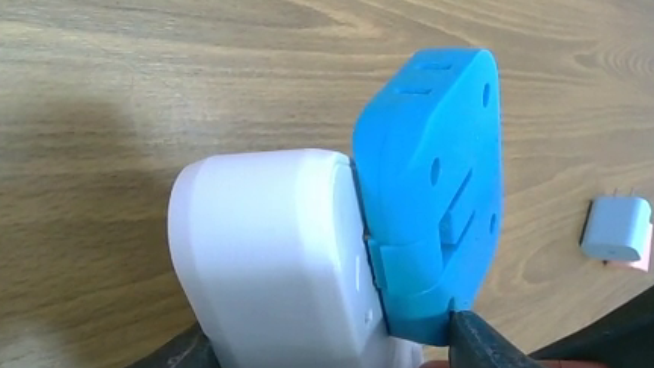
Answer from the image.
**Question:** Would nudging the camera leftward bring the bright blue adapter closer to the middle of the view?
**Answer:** no

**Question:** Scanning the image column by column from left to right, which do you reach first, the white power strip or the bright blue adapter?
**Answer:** the white power strip

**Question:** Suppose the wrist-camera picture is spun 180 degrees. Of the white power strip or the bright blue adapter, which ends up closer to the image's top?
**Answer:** the white power strip

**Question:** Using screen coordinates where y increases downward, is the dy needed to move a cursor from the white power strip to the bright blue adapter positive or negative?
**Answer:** negative

